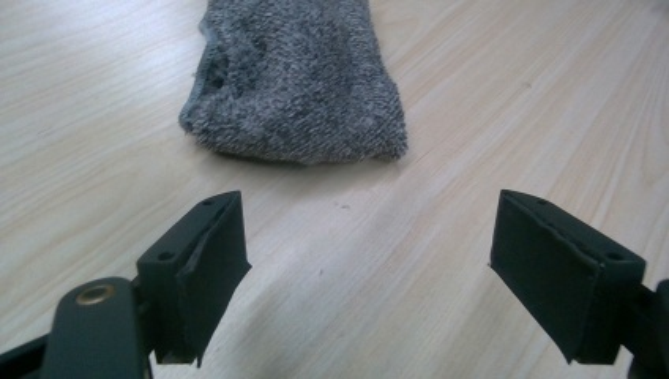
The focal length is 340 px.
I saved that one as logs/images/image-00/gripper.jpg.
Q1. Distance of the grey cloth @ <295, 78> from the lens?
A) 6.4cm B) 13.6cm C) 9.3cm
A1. B

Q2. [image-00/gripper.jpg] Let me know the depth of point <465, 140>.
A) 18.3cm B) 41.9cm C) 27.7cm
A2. A

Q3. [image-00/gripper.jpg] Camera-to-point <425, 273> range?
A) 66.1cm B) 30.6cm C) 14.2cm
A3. C

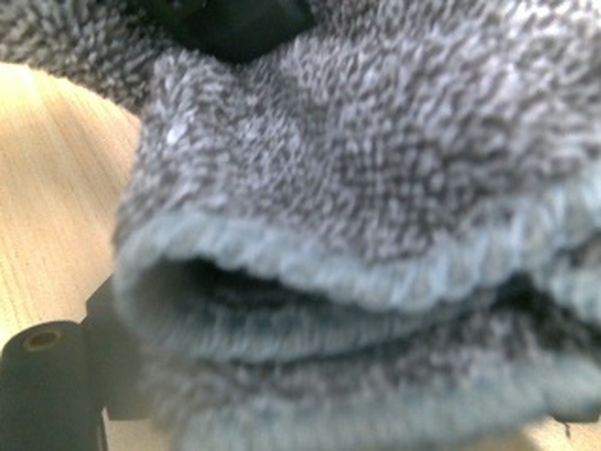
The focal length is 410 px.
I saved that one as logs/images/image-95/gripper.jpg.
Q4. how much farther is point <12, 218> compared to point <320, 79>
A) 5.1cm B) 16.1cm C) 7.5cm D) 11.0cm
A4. A

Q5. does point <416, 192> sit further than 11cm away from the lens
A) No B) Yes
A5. A

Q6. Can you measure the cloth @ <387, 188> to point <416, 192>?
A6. 0.4cm

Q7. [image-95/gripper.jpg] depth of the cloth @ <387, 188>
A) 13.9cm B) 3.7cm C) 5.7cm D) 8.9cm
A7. C

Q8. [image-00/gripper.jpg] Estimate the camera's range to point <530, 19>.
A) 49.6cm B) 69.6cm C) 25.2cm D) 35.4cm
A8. C

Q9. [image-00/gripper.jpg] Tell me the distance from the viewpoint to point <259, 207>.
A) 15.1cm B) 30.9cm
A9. A

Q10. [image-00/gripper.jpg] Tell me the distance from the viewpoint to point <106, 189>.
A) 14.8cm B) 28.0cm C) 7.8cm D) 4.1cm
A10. A

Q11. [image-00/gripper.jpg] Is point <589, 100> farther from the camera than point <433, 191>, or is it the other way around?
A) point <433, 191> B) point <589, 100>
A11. B

